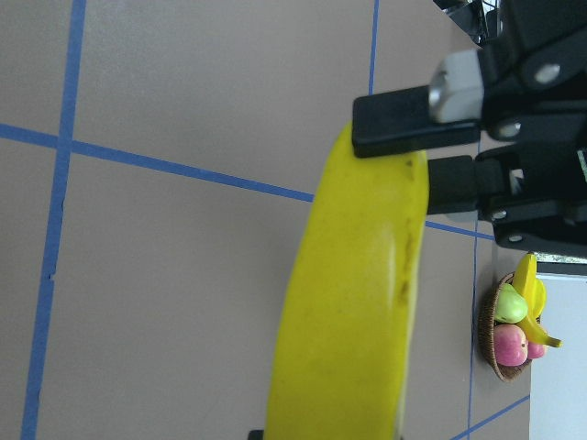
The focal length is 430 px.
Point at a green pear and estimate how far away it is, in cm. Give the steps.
Position in the image: (512, 306)
Edge pixels: (509, 323), (515, 290)
Size in the image = √((515 - 509)² + (323 - 290)²) = 34 px
True size ≈ 6.8 cm
Distance from the camera = focal length × true size / size in the image = 430 × 6.8 / 34 = 86.0 cm
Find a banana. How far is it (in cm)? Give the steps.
Position in the image: (347, 315)
Edge pixels: (290, 280), (415, 294)
Size in the image = √((415 - 290)² + (294 - 280)²) = 126 px
True size ≈ 3.8 cm
Distance from the camera = focal length × true size / size in the image = 430 × 3.8 / 126 = 13.0 cm
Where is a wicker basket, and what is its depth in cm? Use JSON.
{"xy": [506, 373], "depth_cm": 91.2}
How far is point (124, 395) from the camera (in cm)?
36.1
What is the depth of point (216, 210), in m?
0.428
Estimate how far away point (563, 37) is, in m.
0.094
